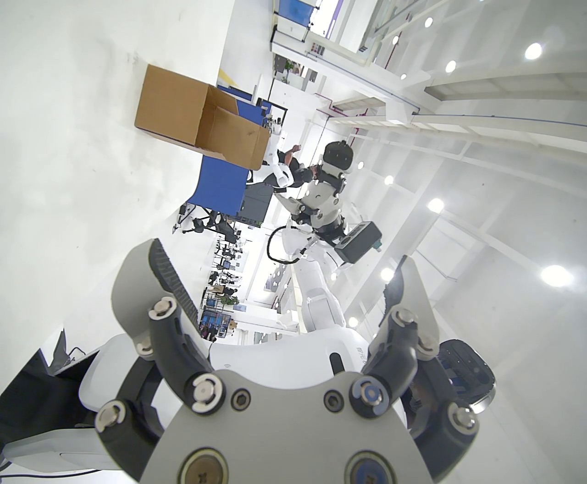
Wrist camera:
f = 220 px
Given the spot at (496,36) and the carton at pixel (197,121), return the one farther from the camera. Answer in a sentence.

In this photo, of the spot at (496,36) and the carton at pixel (197,121), the more distant one is the spot at (496,36).

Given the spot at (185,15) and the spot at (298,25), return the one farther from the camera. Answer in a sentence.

In this photo, of the spot at (185,15) and the spot at (298,25), the more distant one is the spot at (298,25).

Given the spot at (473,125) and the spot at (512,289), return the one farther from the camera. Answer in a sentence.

In this photo, of the spot at (473,125) and the spot at (512,289), the more distant one is the spot at (473,125).

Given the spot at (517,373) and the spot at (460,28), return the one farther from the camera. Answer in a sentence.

In this photo, of the spot at (517,373) and the spot at (460,28), the more distant one is the spot at (460,28).

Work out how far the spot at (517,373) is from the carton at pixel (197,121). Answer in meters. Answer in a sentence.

distance from the spot at (517,373) to the carton at pixel (197,121) is roughly 4.75 m

